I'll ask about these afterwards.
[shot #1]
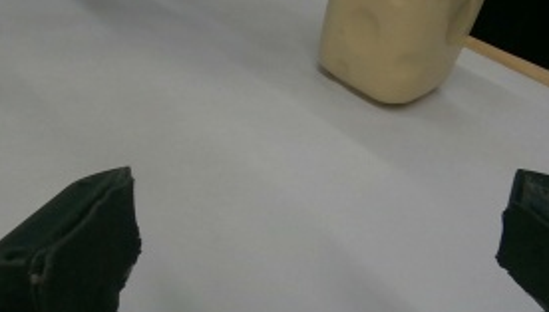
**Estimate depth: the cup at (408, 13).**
~10.3 inches

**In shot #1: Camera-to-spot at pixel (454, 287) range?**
~7.5 inches

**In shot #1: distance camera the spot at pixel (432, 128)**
~11.6 inches

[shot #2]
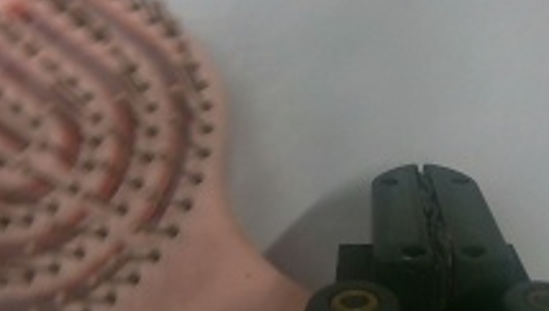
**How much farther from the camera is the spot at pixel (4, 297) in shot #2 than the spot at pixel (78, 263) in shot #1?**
1.0 inches

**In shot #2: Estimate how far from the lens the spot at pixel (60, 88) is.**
~4.0 inches

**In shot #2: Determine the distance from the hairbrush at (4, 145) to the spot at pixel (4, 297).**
~1.0 inches

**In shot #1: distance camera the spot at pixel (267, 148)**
~9.9 inches

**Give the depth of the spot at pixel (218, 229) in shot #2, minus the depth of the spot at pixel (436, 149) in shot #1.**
-7.0 inches

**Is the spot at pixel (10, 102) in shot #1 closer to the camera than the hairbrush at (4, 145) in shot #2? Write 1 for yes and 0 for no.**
0

